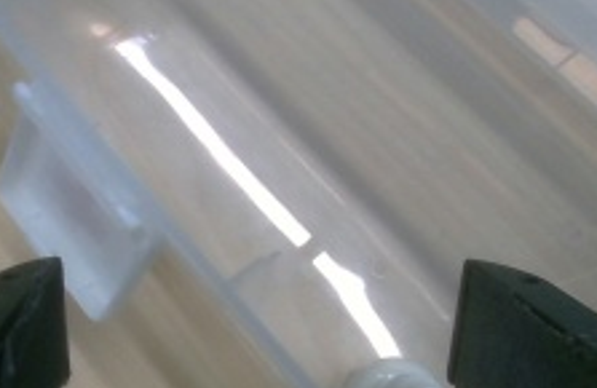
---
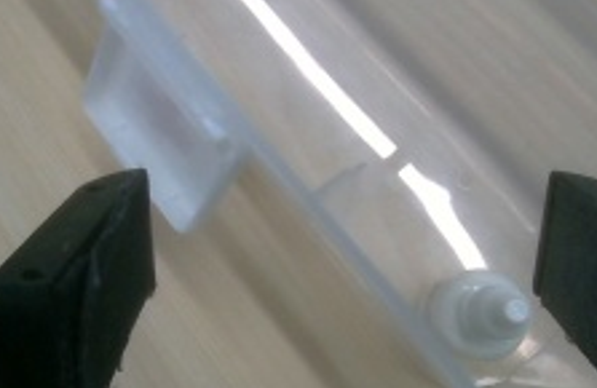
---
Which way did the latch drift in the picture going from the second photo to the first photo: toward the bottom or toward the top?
toward the bottom
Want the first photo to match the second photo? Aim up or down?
down
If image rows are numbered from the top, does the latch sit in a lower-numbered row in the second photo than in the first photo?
yes
